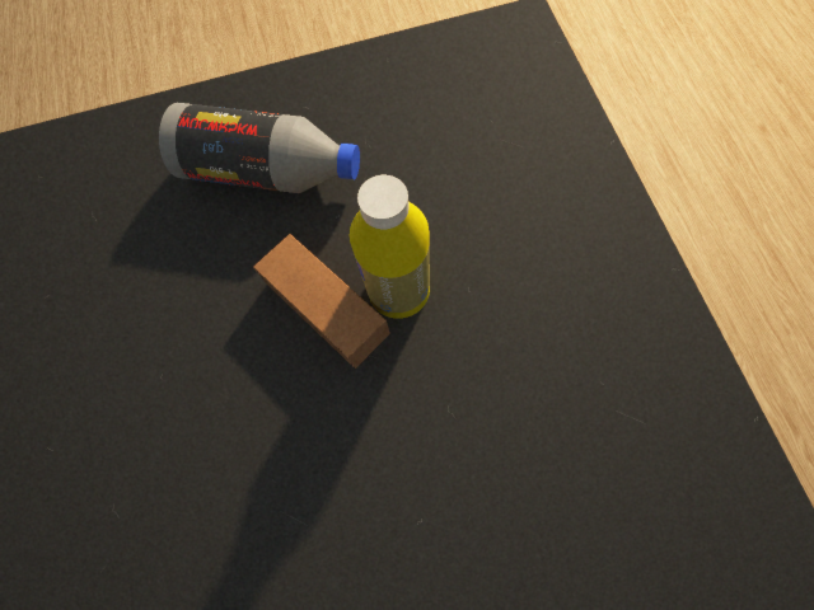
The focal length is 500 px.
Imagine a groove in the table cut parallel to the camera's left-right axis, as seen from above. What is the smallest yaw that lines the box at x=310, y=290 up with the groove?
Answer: 43 degrees
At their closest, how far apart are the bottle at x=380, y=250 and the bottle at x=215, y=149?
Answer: 7.4 centimetres
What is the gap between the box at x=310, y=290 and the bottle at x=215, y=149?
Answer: 4.8 centimetres
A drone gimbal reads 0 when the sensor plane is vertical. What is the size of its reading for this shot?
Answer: 70 degrees
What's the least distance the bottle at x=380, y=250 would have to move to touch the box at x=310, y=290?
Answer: 0.7 centimetres
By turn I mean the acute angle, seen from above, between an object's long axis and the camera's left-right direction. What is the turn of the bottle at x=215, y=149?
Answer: 10 degrees
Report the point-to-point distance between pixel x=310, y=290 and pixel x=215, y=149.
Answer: 15.0 centimetres
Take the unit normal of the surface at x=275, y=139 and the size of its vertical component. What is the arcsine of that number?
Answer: 75 degrees
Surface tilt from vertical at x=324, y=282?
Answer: 90 degrees
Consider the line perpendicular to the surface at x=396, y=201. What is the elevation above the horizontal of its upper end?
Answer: 90 degrees
